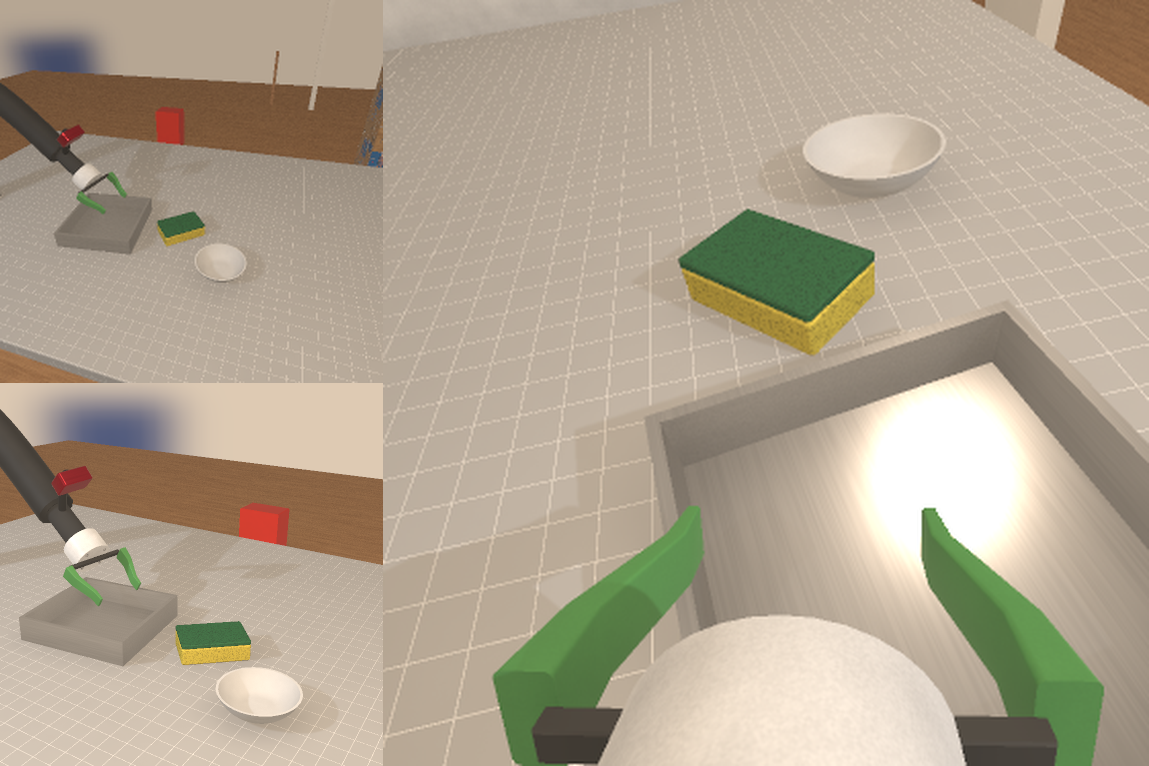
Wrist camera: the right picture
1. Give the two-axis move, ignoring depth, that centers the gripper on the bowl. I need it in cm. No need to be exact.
3 centimeters right and 16 centimeters up to line up with the bowl.
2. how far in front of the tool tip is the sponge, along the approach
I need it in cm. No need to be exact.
13 centimeters.
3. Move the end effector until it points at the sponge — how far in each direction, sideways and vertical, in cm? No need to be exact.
2 centimeters left and 7 centimeters up in the gripper's own frame.
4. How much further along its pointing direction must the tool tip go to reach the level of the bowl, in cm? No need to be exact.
The bowl: 30 centimeters.
